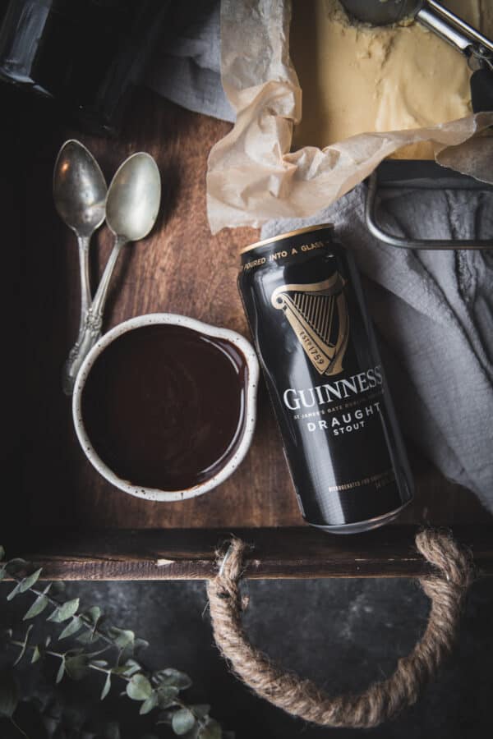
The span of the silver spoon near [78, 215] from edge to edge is 2.4cm.
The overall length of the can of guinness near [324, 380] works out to 15.3cm.
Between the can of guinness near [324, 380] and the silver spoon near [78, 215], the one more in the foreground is the can of guinness.
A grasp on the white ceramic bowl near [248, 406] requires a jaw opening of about 9.9cm.
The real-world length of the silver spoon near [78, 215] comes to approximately 14.3cm.
